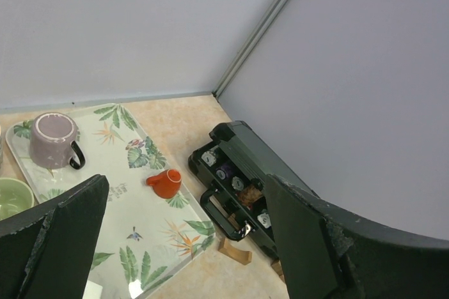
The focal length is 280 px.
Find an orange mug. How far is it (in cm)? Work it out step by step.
Position in the image: (164, 183)
Opposite edges: (154, 190), (180, 178)
Apparent span = √((180 − 154)² + (190 − 178)²) = 29 px
True span ≈ 6.9 cm
Depth = focal length × true span / apparent span = 280 × 6.9 / 29 = 66.6 cm
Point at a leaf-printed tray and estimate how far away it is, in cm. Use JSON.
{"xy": [157, 231], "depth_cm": 59.4}
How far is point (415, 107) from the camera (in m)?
0.642
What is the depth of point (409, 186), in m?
0.681
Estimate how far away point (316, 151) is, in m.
0.840
